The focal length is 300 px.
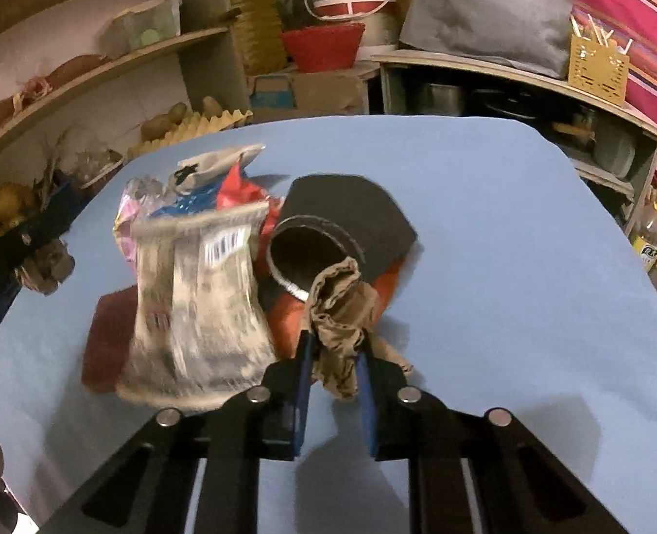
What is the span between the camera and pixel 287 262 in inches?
6.61

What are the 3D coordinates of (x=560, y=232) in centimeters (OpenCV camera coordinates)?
(19.7, -2.8, 19.7)

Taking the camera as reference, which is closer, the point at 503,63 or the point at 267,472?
the point at 267,472

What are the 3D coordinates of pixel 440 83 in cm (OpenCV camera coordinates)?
(31.3, -51.1, 67.8)

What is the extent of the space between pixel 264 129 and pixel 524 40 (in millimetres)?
651

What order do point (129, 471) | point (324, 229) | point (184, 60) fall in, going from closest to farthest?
point (129, 471)
point (324, 229)
point (184, 60)

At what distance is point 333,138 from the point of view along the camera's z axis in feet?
1.176

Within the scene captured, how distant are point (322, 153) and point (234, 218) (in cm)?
19.6

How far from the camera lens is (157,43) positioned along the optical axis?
0.431m

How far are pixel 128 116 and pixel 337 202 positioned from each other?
861mm

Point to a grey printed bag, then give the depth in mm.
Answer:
(200, 310), 156 mm

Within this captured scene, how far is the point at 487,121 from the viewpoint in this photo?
1.196 feet

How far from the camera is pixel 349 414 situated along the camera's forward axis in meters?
0.136

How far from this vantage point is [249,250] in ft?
0.530

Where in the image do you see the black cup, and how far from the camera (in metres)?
[331, 232], 0.155 metres

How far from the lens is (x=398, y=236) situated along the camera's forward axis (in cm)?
18.5

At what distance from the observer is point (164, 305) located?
0.521ft

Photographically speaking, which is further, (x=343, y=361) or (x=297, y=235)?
(x=297, y=235)

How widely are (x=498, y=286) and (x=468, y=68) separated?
590mm
